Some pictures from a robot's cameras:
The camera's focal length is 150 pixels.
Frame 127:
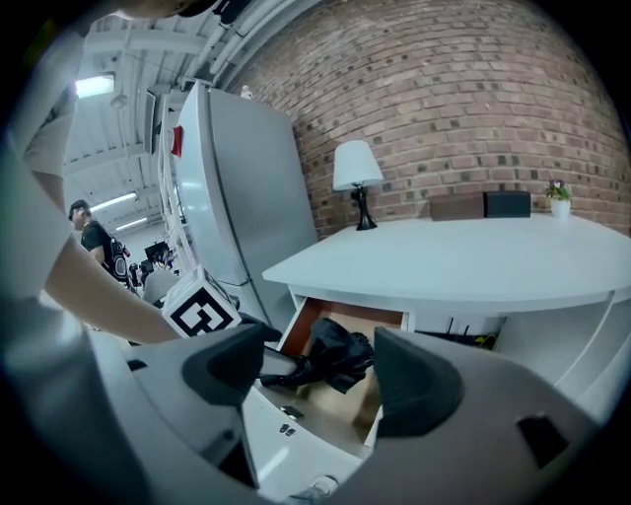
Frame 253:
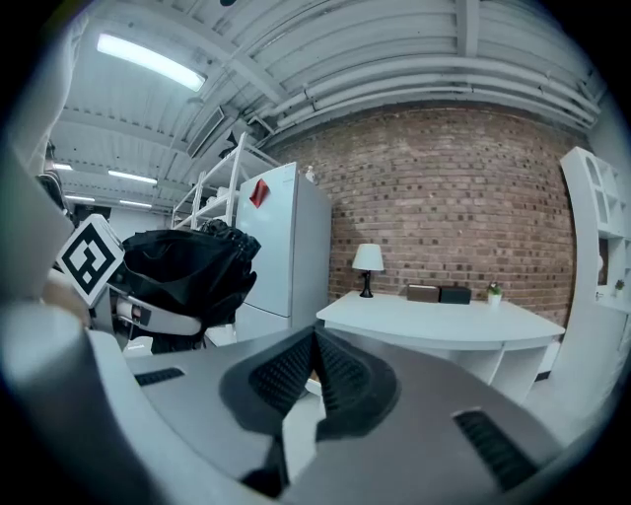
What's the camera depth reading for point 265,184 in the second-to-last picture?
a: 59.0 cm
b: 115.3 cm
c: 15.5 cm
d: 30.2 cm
a
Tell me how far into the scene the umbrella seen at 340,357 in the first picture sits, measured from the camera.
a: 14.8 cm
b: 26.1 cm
b
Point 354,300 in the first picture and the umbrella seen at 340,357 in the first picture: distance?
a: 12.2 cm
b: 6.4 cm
a
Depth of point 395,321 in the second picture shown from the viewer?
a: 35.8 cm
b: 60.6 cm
b
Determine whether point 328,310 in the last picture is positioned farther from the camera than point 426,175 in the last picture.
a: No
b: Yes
a
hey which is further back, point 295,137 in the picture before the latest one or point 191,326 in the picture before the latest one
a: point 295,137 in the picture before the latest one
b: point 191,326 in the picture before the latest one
a
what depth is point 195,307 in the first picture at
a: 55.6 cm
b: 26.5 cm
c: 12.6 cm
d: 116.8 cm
c
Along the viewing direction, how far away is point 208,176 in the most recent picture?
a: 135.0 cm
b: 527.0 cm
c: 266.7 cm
a
